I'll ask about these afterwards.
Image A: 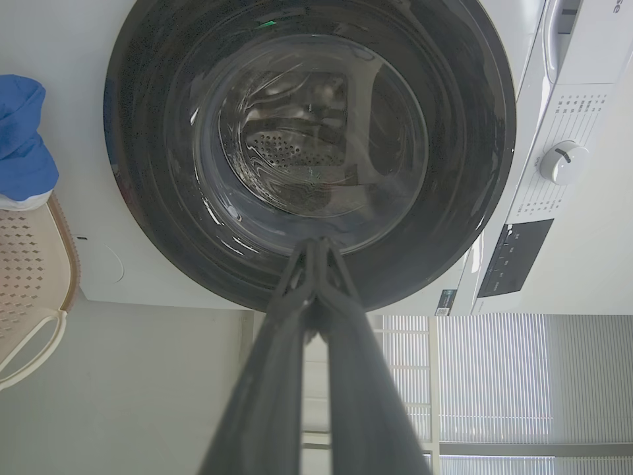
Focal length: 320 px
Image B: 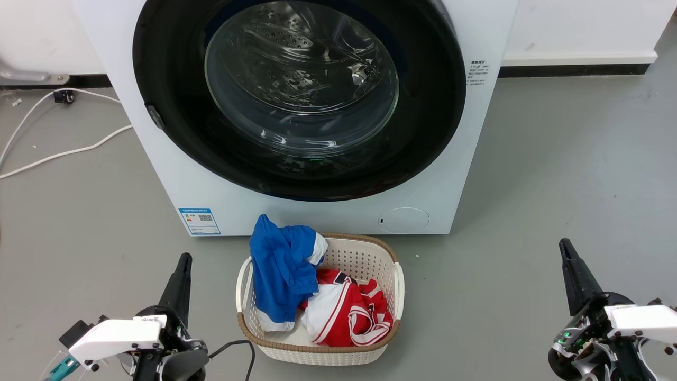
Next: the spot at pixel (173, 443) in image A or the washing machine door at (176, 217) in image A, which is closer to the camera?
the washing machine door at (176, 217) in image A

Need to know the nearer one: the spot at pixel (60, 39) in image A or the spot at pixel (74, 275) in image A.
the spot at pixel (60, 39) in image A

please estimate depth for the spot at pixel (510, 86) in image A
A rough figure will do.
343 mm

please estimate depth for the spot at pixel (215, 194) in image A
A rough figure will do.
476 mm

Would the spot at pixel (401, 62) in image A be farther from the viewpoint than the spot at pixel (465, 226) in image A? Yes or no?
no

